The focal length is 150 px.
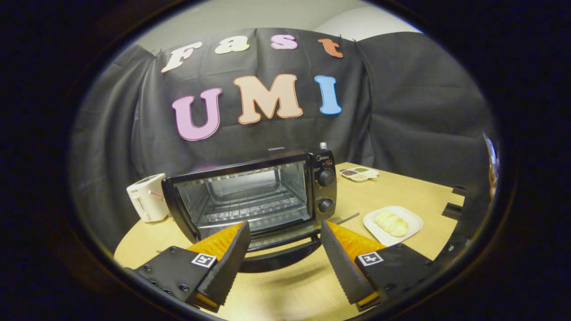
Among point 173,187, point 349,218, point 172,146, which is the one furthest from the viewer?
point 172,146

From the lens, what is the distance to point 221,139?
66.5cm

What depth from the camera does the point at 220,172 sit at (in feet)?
0.706

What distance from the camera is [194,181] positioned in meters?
0.203

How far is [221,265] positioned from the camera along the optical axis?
61 millimetres

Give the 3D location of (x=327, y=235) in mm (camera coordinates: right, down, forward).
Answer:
(36, 73, 117)

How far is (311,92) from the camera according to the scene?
0.742 metres

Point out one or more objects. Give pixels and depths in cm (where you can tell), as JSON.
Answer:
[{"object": "wooden table", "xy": [285, 294]}, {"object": "small white toaster", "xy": [147, 197]}, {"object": "black toaster oven", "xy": [250, 196], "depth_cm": 41.2}, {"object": "white plate", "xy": [415, 221]}]

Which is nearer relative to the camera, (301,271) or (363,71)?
(301,271)

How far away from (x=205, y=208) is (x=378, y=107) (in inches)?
45.82

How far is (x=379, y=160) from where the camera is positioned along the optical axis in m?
0.949

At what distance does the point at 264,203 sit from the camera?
370 mm

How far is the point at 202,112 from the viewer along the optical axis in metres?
0.606

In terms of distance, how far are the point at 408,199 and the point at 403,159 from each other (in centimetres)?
58.2

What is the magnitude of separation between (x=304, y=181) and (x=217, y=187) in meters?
0.271

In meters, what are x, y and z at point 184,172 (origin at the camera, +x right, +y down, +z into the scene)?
(-0.189, 0.012, 0.216)

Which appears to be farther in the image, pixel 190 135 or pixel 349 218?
pixel 190 135

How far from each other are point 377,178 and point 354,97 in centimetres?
65.4
